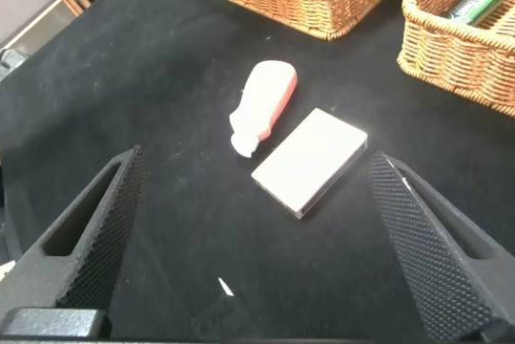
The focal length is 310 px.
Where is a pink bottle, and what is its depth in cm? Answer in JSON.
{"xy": [262, 104], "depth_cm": 32.8}
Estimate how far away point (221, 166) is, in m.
0.342
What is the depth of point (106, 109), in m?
0.475
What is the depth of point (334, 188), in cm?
28.1
